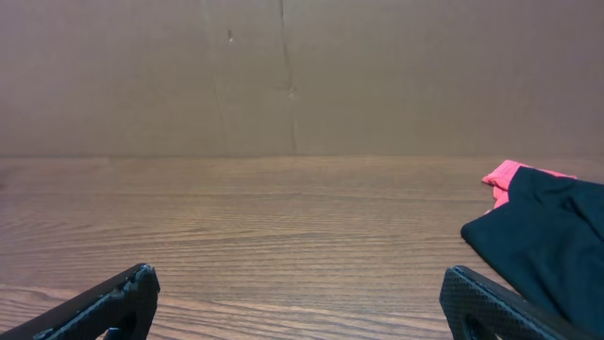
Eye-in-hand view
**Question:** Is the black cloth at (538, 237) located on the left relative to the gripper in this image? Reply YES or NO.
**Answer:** NO

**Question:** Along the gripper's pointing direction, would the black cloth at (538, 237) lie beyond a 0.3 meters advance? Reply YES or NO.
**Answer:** NO

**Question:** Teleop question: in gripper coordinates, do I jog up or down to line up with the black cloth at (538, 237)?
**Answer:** down

